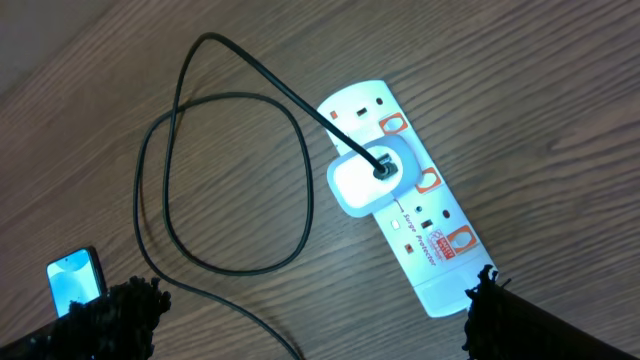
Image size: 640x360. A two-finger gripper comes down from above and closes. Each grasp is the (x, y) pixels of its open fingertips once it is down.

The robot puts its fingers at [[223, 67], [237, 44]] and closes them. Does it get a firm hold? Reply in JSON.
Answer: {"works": false, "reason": "off_balance"}

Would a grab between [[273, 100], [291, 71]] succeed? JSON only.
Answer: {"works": true}

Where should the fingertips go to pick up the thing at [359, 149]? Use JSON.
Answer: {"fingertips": [[269, 98], [290, 70]]}

